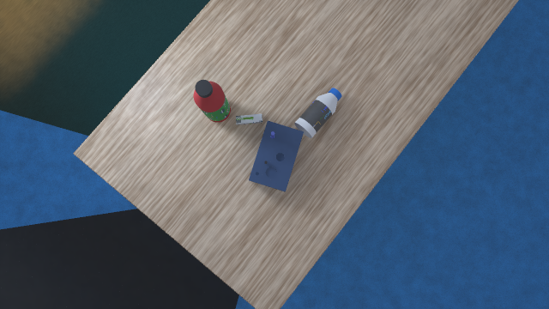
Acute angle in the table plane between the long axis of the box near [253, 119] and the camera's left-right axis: 6 deg
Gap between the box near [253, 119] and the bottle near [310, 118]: 0.073 m
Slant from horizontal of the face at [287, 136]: 0 deg
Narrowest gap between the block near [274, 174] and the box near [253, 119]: 0.013 m
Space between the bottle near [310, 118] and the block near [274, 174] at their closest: 0.006 m
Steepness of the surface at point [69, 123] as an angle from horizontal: 90 deg
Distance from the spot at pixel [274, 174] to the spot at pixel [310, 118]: 0.142 m
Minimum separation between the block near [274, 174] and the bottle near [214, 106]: 0.091 m
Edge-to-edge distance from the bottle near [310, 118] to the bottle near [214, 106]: 0.149 m
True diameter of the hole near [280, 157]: 0.018 m
